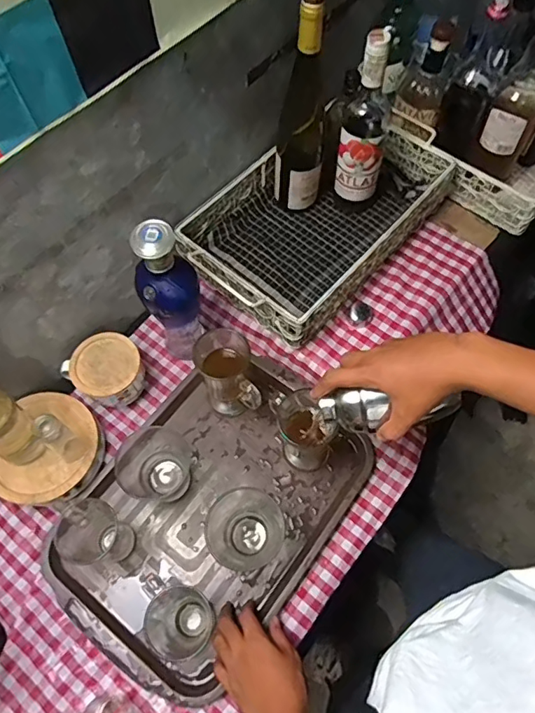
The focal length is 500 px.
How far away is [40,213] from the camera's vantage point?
562mm

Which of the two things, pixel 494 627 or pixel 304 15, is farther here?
pixel 304 15

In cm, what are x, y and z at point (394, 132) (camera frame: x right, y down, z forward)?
(21.4, -37.8, 84.2)

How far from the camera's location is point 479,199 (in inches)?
32.90

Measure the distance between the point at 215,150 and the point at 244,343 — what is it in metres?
0.287

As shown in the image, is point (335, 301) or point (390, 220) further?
point (390, 220)

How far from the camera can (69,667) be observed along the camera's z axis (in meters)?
0.613

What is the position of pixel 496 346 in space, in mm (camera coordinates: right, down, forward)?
(203, -9, 442)

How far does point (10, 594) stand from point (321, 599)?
0.404 m

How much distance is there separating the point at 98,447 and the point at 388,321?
0.466m

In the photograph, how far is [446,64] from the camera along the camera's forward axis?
784 mm

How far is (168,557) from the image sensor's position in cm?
66.9

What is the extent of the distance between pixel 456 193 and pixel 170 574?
760mm

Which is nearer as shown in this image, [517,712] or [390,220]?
[517,712]

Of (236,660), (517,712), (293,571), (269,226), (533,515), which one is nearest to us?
(517,712)

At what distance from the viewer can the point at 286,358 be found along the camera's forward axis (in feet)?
2.497

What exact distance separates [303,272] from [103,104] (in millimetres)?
380

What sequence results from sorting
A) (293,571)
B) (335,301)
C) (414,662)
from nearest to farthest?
1. (414,662)
2. (293,571)
3. (335,301)

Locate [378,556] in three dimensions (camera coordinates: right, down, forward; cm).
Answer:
(28.7, 51.7, 129.4)

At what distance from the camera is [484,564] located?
1.238 metres

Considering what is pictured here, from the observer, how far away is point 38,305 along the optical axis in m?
0.643

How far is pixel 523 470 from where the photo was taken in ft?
4.479

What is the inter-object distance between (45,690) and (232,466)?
13.65 inches
